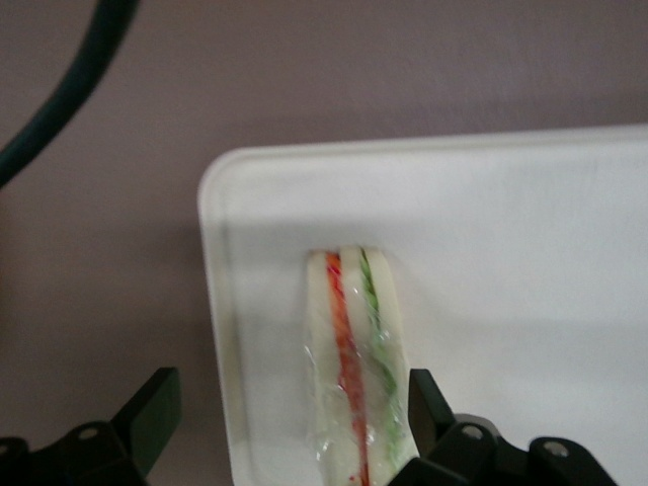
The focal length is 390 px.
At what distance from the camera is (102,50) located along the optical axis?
24.6 cm

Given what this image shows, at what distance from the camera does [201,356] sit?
28.4cm

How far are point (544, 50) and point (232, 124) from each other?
0.183m

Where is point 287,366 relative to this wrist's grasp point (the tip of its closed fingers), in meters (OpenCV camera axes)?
(-0.015, 0.029, 0.108)

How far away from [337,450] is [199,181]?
0.592ft

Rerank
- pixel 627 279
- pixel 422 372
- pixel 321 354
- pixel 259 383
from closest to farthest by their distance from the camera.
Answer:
pixel 422 372
pixel 321 354
pixel 627 279
pixel 259 383

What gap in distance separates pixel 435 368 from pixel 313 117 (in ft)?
0.582

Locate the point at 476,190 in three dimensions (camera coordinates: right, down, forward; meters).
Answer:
(0.088, -0.034, 0.230)

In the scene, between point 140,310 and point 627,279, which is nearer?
point 627,279

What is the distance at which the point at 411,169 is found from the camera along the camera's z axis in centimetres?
23.3

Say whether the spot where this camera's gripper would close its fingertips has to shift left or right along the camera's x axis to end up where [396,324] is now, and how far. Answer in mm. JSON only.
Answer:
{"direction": "right", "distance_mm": 50}

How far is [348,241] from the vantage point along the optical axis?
0.247 metres

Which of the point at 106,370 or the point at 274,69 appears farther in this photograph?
the point at 106,370

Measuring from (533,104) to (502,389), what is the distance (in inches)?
6.92

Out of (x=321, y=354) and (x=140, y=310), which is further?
(x=140, y=310)

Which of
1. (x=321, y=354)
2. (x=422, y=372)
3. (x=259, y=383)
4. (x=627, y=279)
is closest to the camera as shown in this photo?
(x=422, y=372)

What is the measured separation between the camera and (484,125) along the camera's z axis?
224 millimetres

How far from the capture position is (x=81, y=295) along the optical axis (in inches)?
11.29

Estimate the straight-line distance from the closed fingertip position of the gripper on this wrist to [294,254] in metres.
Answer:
0.103

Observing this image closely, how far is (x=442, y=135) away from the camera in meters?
0.228

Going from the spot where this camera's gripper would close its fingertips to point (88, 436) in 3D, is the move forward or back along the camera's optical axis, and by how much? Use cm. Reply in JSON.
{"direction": "back", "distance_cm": 6.1}

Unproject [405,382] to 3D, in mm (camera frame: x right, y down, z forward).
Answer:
(42, 71, 208)

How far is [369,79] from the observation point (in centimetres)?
22.8

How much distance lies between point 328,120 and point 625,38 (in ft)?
0.532

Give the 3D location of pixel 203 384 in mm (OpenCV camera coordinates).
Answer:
(-91, 100, 288)

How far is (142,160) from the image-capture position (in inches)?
10.16

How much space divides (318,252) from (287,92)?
0.325 ft
